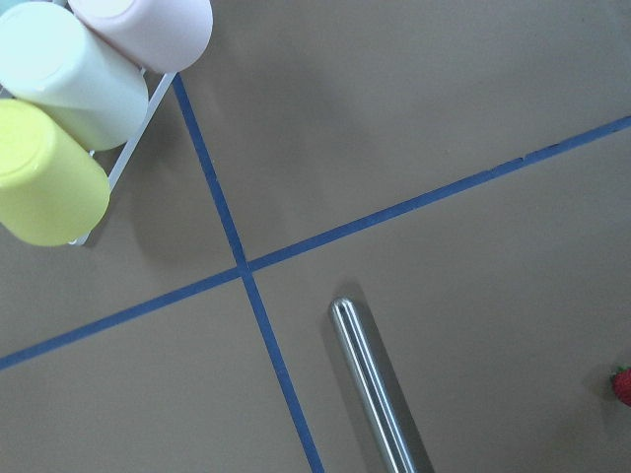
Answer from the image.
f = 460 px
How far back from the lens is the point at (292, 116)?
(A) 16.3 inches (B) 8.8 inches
A
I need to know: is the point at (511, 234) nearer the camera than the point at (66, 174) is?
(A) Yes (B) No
B
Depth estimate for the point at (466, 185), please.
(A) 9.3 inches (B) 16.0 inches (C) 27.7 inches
B
